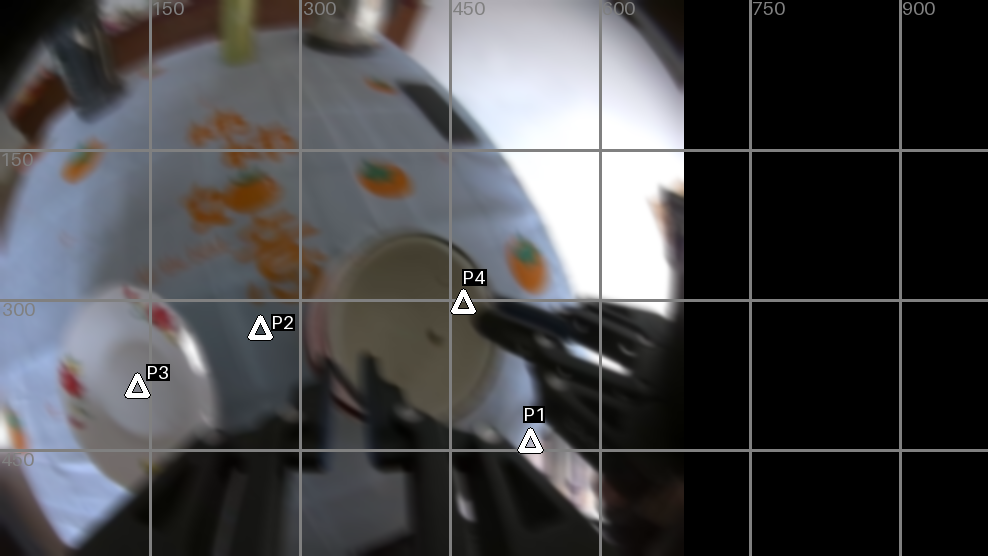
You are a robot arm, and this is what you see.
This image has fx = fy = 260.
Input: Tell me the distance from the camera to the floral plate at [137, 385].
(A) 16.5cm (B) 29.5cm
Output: (A) 16.5cm
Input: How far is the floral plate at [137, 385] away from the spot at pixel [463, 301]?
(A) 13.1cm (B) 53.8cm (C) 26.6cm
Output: (C) 26.6cm
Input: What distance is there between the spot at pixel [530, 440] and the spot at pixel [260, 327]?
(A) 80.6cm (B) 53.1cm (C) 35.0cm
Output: (C) 35.0cm
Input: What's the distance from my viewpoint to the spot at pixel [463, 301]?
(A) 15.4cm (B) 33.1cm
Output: (A) 15.4cm
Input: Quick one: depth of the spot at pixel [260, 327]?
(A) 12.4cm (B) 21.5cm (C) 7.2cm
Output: (B) 21.5cm
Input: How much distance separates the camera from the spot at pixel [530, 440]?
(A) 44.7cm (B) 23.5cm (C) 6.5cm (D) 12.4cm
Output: (B) 23.5cm
